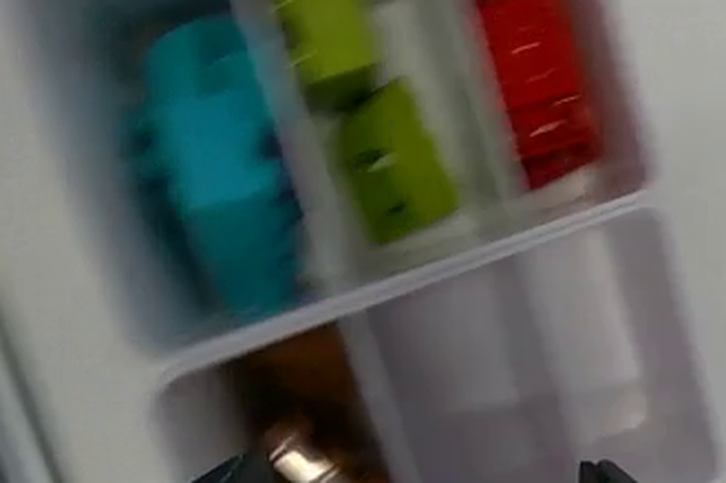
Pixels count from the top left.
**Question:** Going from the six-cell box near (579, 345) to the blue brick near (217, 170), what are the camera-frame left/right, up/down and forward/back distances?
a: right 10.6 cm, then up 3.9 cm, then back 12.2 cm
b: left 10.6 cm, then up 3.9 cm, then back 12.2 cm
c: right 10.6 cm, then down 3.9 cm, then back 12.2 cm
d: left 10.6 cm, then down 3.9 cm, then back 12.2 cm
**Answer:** b

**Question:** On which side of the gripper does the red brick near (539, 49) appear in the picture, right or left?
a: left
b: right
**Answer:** b

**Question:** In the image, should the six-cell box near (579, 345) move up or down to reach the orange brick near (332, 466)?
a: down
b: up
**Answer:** a

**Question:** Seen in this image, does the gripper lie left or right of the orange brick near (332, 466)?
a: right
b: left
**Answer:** a

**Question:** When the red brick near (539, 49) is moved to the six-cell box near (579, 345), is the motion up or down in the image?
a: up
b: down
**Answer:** b

